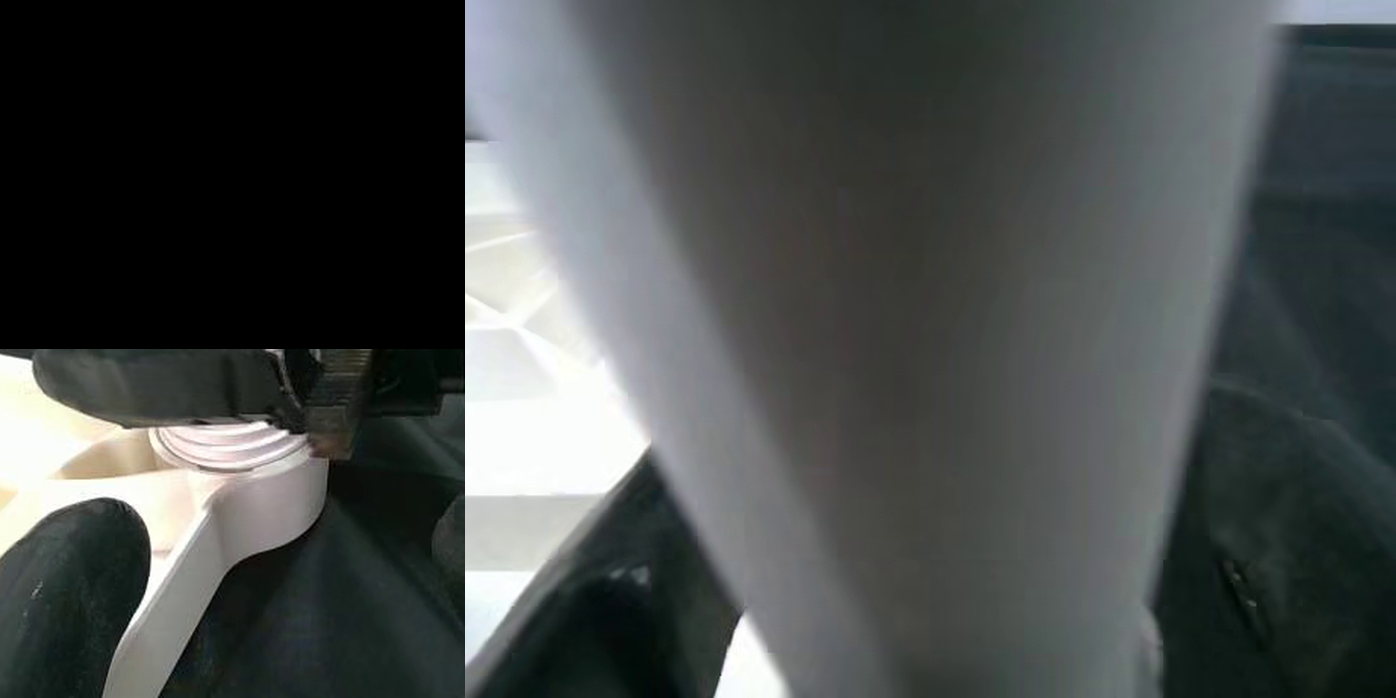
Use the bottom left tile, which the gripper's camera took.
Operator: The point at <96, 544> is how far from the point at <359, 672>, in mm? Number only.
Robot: 114
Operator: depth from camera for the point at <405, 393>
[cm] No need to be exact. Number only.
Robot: 15
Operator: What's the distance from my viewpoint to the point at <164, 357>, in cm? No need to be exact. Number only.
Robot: 12
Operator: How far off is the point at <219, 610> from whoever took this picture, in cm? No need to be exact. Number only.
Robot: 19
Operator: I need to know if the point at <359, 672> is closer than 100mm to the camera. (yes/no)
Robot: no
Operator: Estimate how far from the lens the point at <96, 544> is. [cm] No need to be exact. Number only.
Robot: 8
